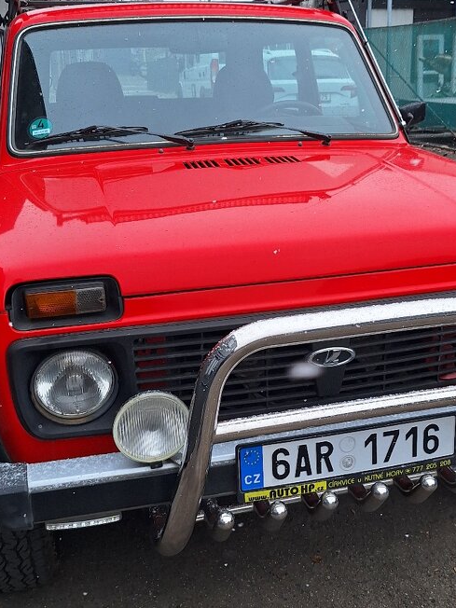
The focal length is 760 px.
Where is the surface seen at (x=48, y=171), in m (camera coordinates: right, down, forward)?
(-0.65, -0.48, 2.82)

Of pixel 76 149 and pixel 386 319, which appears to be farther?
pixel 76 149

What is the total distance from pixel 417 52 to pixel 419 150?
11.3 meters

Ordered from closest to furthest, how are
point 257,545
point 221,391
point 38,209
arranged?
point 221,391, point 38,209, point 257,545

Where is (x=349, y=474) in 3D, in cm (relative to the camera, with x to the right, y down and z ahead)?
(35, 49, 218)

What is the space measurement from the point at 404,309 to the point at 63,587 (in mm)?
1575

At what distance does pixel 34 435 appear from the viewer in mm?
2137

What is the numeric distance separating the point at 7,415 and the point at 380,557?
4.81 ft

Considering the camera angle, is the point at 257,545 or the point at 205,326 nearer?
the point at 205,326

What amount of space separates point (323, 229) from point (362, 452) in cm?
65

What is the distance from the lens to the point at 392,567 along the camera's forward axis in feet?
8.93

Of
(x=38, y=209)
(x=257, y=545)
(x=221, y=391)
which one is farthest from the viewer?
(x=257, y=545)

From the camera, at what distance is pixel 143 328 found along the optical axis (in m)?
2.07

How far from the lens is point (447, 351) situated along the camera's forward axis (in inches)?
92.2

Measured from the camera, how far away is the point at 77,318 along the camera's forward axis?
2050 millimetres

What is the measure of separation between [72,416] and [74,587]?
2.93ft

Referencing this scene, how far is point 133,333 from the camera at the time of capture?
206 centimetres

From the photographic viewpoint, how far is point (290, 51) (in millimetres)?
3473

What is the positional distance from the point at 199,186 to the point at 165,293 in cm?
54

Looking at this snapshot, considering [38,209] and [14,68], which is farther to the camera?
[14,68]

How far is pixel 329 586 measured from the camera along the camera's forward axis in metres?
2.64

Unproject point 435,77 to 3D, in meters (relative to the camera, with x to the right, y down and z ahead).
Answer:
(3.68, -4.00, 13.18)

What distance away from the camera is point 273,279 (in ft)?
6.86
